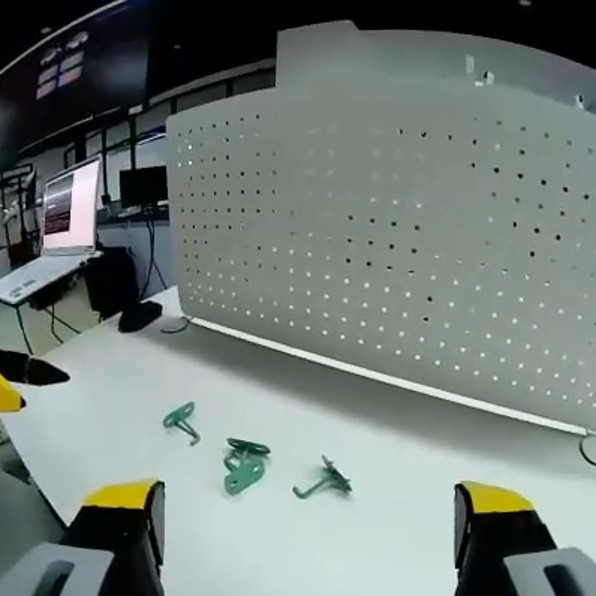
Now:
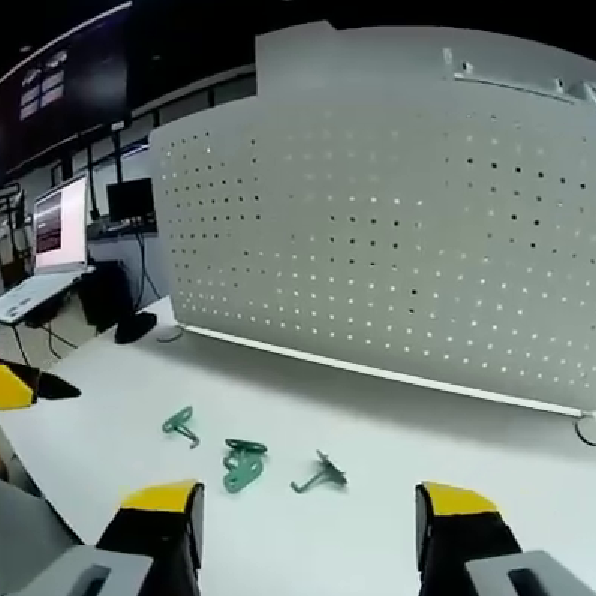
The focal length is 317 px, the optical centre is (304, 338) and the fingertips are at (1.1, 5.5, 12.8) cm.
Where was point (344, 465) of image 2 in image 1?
[348, 472]
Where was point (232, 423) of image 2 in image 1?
[235, 421]
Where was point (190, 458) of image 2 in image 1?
[190, 456]
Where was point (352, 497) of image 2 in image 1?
[356, 506]
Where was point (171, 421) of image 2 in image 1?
[172, 416]
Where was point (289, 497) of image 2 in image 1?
[291, 502]
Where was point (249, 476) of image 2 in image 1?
[250, 478]
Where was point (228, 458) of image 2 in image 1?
[229, 458]
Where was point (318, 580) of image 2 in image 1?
[318, 589]
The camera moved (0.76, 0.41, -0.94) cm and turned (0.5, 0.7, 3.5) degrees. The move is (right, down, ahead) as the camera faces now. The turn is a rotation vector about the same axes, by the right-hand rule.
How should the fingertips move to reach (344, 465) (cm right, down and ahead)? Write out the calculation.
Same point in image 1: (348, 472)
Lens distortion: small
Without the rotation = (348, 472) rotated by (-0.5, -0.7, -3.5) degrees = (352, 472)
Parallax in x = 352 - 344 = 8 px, too small to triangulate
Depth by eye ~ 29.5 cm
Right of the camera ~ 3.9 cm
Down from the camera ~ 12.7 cm
Offset = (right, down, depth) - fingertips = (3.9, 12.7, 29.5) - (1.1, 5.5, 12.8) = (2.8, 7.2, 16.7) cm
Is that point where the fingertips would close? no
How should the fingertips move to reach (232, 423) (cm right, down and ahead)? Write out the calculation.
Same point in image 1: (235, 421)
Lens distortion: small
Without the rotation = (235, 421) rotated by (-0.5, -0.7, -3.5) degrees = (236, 428)
Parallax in y = 428 - 423 = 5 px, too small to triangulate
Depth by eye ~ 35.5 cm
Right of the camera ~ -8.4 cm
Down from the camera ~ 9.9 cm
Offset = (right, down, depth) - fingertips = (-8.4, 9.9, 35.5) - (1.1, 5.5, 12.8) = (-9.5, 4.4, 22.7) cm
Is that point where the fingertips would close? no
